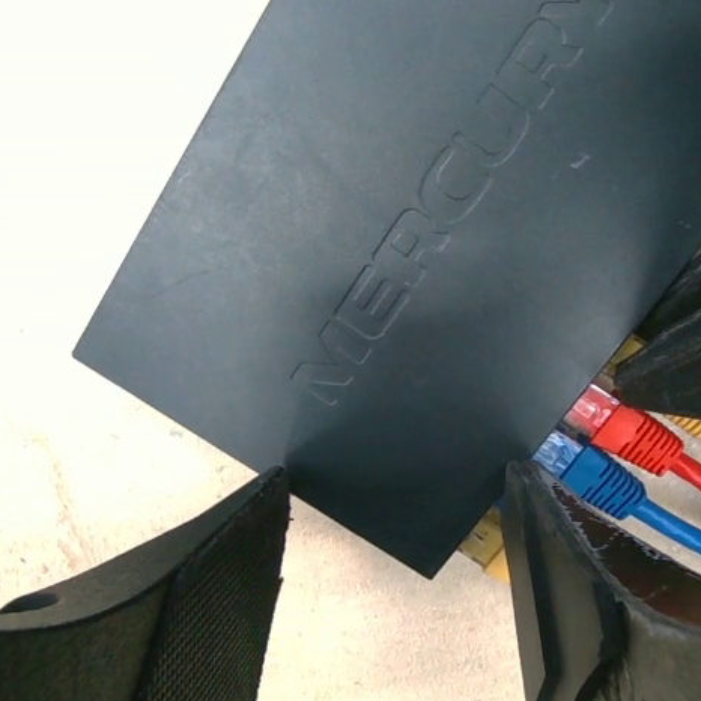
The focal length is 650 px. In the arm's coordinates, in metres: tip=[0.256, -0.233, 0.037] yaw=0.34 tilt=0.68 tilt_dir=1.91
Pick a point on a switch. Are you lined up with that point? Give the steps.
Switch: pixel (440, 226)
Spot straight below the gripper: (404, 471)
Gap right in the picture ~ 0.008 m
Gap up in the picture ~ 0.056 m
Picture right, in the arm's axes = (cos(yaw), sin(yaw)) = (cos(0.34), sin(0.34)) = (0.943, 0.333)
Picture up, in the arm's axes = (-sin(yaw), cos(yaw)) = (-0.333, 0.943)
Move = gap right * picture right + gap up * picture up = 0.008 * (0.943, 0.333) + 0.056 * (-0.333, 0.943) = (-0.011, 0.055) m
New position = tip + move = (0.256, -0.233) + (-0.011, 0.055) = (0.245, -0.178) m
Distance to move = sqrt((-0.011)**2 + 0.055**2) = 0.056 m
Lined up (within 0.02 m)? 0.056 >= 0.02, so no
